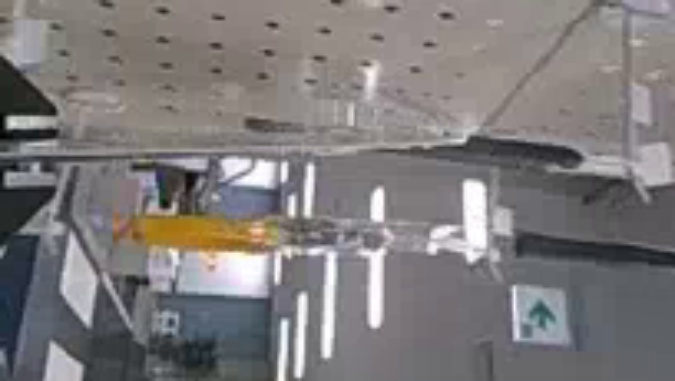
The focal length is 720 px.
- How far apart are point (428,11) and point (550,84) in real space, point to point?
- 11.1 cm
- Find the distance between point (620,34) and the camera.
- 37.9 cm
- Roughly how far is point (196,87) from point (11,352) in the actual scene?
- 161.4 cm
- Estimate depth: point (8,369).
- 176.7 cm
